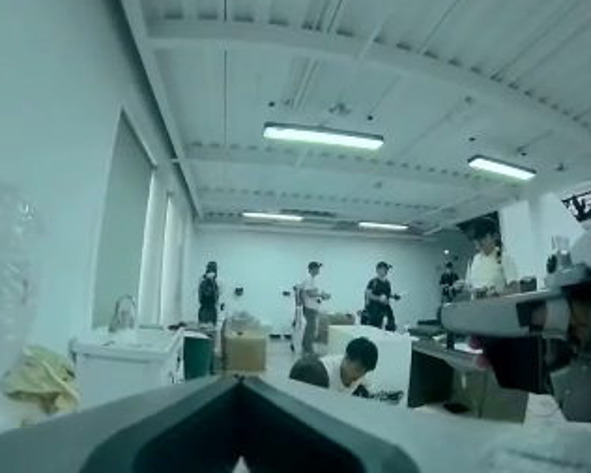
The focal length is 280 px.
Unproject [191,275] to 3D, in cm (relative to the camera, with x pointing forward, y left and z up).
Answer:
(412.6, 158.7, -61.7)

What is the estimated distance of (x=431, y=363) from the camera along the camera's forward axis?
207.5 centimetres

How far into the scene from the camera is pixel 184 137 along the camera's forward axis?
308.1 centimetres

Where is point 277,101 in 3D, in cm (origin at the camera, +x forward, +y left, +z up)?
(255.2, 13.5, 128.2)

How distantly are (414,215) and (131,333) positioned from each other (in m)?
4.52

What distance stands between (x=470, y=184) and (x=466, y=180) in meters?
0.09

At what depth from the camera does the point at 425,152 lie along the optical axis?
355.6 centimetres

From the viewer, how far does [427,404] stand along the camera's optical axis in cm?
204.1

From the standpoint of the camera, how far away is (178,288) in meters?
3.93

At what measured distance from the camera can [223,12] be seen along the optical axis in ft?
5.00

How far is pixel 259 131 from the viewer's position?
3066 mm

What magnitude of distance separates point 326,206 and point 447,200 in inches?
83.48

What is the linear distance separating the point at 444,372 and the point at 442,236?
3.65 meters

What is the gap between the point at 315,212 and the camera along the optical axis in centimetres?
452.2

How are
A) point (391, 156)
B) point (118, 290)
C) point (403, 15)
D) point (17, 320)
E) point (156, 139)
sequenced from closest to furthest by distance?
point (17, 320) < point (403, 15) < point (118, 290) < point (156, 139) < point (391, 156)

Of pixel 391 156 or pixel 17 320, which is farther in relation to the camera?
pixel 391 156

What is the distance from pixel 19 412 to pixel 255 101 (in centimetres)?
276.0

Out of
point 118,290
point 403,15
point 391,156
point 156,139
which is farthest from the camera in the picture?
point 391,156

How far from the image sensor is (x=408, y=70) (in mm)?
1849

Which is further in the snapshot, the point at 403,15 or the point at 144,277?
the point at 144,277

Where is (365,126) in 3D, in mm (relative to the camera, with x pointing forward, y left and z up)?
(3008, -786, 1189)

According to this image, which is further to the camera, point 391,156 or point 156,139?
point 391,156

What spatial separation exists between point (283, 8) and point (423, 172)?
10.336 ft
